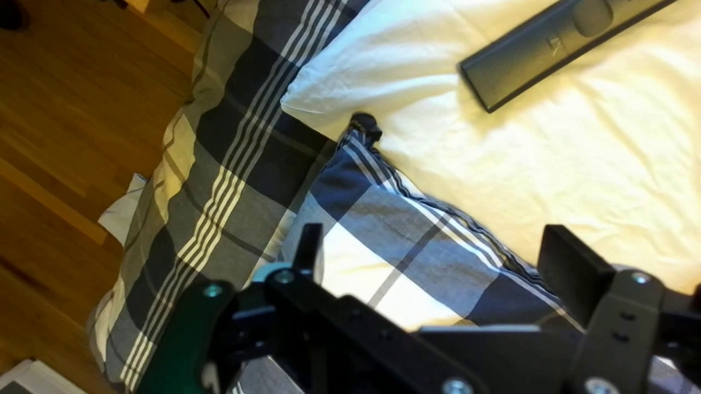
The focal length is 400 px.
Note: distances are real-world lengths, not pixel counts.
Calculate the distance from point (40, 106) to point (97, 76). approximately 253 millimetres
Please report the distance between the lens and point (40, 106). approximately 1291 millimetres
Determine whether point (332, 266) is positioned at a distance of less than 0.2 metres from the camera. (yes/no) no
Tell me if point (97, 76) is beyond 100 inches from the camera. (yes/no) no
